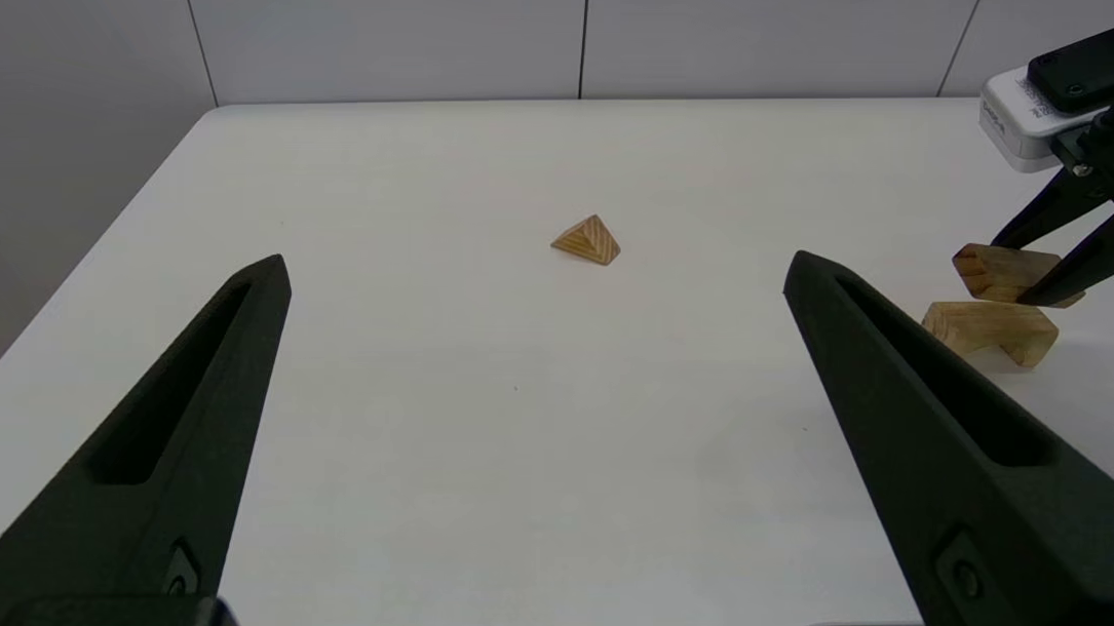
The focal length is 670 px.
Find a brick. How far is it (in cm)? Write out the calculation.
Location: (1001, 274)
Opposite edges: (1001, 302), (1007, 249)
Apparent size = √((1007 − 1001)² + (302 − 249)²) = 53 px
Physical size ≈ 3.0 cm
Depth = focal length × physical size / apparent size = 670 × 3.0 / 53 = 37.9 cm
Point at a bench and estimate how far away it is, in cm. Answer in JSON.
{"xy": [449, 436], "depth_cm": 36.1}
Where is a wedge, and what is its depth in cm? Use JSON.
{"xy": [587, 239], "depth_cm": 48.9}
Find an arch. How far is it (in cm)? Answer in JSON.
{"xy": [993, 328], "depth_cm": 37.8}
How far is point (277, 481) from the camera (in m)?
0.338
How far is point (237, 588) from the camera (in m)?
0.295
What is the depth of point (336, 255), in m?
0.493
